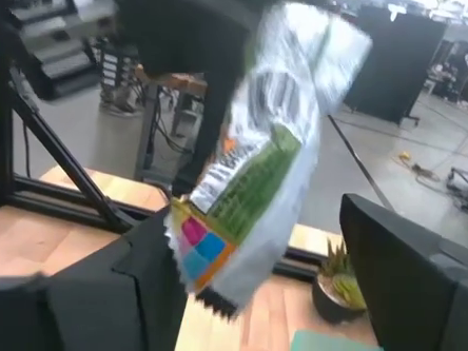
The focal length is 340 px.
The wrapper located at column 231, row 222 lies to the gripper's left.
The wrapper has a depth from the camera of 81 mm.
